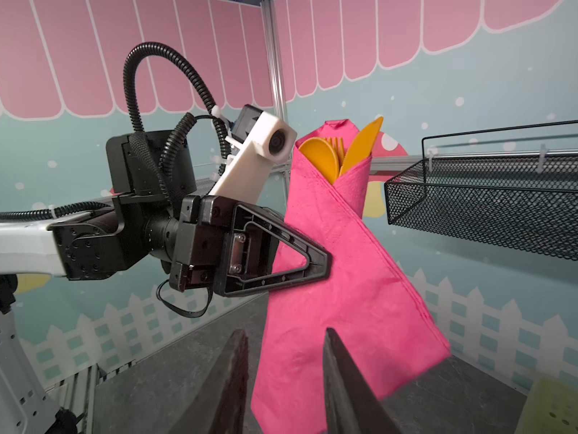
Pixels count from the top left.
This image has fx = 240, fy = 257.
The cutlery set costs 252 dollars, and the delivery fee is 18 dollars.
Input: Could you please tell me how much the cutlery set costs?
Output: 252 dollars
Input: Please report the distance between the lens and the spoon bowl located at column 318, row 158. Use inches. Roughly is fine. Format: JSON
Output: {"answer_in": 7}
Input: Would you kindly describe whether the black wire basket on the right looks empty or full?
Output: The black wire basket looks empty.
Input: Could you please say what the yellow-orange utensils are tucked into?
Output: A pink cloth napkin
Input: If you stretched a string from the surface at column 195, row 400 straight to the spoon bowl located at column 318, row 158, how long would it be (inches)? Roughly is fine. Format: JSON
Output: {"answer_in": 6}
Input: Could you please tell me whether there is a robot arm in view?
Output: Yes, there is.
